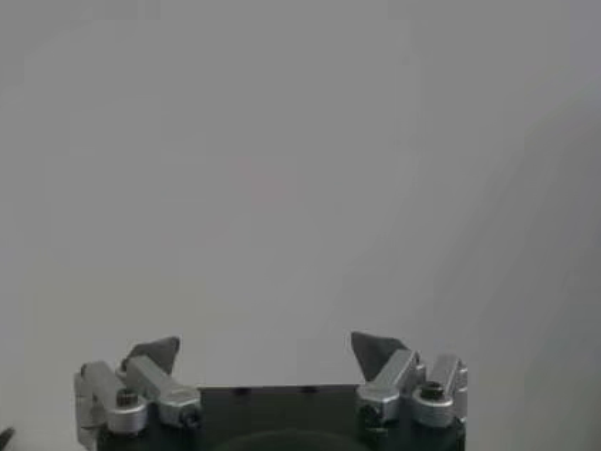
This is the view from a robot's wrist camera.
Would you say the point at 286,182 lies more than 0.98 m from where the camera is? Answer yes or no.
No

